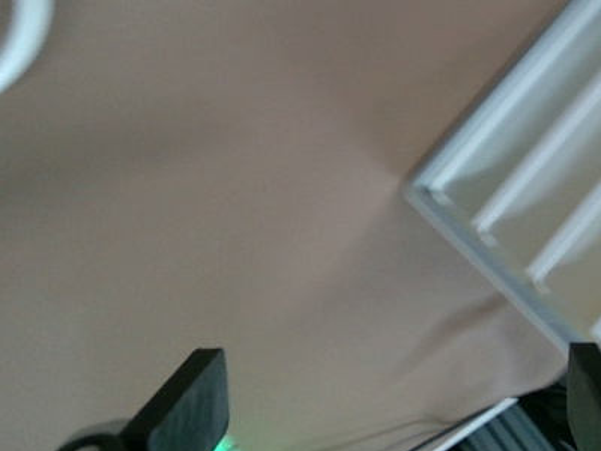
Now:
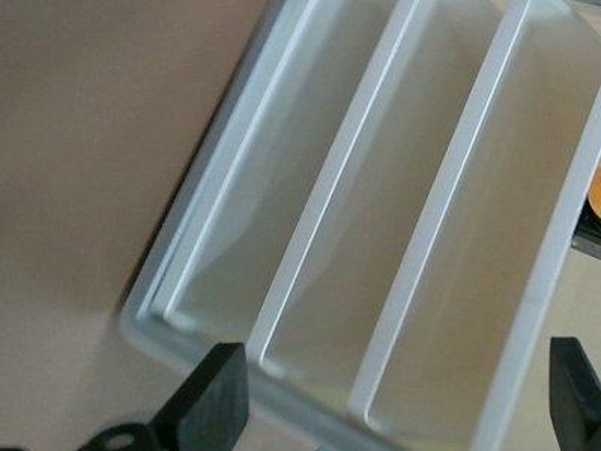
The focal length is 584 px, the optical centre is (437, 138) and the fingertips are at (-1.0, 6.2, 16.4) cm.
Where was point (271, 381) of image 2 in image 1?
[483, 245]
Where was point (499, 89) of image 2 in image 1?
out of view
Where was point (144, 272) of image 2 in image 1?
[426, 161]
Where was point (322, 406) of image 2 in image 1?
[510, 267]
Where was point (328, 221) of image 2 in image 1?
[549, 168]
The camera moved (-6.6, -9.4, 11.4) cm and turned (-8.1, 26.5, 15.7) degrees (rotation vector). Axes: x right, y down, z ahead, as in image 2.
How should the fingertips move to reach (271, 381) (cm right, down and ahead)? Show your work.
In image 1: (483, 245)
Lens distortion: small
Without the rotation = (483, 245) rotated by (8.1, -26.5, -15.7) degrees = (224, 186)
Disparity in y = 186 − 381 = -195 px
Pixels from centre = 186 − 138 = 48 px
Depth = (focal length × move down − pixels from centre × move ahead) / disparity = (584 × (-9.4) − 48 × 11.4) / (-195) = (-5489.6 − 547.2) / (-195) = -6036.8 / (-195) = 31.0 cm
Right of the camera = (x − centre x) × depth / focal length = (271 − 437) × 31.0 / 584 = -8.8 cm
Down from the camera = (y − centre y) × depth / focal length = (381 − 138) × 31.0 / 584 = 12.9 cm
From the fingertips = (right, down, depth) − fingertips = (-8.8, 12.9, 31.0) − (-1.0, 6.2, 16.4) = (-7.8, 6.7, 14.6) cm
Would closing now pinch that exact spot? no
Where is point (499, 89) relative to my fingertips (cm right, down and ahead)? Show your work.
In image 1: out of view, so can't triangulate
Depth ≈ 33.3 cm
Right of the camera = (x − centre x) × depth / focal length = (499 − 437) × 33.3 / 584 = 3.5 cm
Down from the camera = (y − centre y) × depth / focal length = (89 − 138) × 33.3 / 584 = -2.8 cm
From the fingertips = (right, down, depth) − fingertips = (3.5, -2.8, 33.3) − (-1.0, 6.2, 16.4) = (4.5, -9.0, 16.9) cm
Would closing now pinch that exact spot? no
